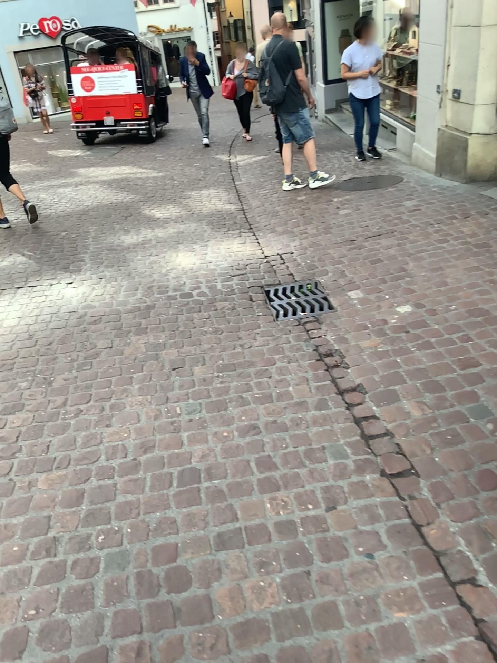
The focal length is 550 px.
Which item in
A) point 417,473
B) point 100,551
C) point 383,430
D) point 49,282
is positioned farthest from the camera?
point 49,282

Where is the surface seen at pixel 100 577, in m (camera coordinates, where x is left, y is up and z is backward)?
(0.45, -0.78, -1.69)

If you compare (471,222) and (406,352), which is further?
(471,222)

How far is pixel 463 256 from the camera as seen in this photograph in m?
3.62

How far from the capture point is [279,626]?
1528mm

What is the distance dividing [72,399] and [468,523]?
5.73 ft

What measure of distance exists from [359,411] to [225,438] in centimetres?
59

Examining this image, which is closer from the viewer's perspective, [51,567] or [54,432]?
[51,567]

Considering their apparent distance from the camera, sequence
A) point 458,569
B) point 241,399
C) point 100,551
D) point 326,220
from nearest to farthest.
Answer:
point 458,569, point 100,551, point 241,399, point 326,220

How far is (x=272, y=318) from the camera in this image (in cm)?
323

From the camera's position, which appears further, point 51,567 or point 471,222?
point 471,222

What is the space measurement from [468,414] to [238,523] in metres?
1.04

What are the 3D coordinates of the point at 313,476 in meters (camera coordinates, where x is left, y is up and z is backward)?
(-0.24, -0.56, -2.03)

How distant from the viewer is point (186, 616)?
1562 millimetres

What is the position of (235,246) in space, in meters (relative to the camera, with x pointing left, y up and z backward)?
(0.09, 0.63, -4.40)

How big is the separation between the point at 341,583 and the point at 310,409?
869 mm

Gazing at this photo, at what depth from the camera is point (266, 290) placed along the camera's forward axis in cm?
360

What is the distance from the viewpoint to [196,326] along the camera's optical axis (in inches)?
125

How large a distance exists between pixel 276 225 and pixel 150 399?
8.60 ft

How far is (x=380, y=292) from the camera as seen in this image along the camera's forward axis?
11.0 feet

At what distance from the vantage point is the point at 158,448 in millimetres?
2225

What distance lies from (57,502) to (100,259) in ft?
8.63

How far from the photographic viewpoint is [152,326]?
3197 mm
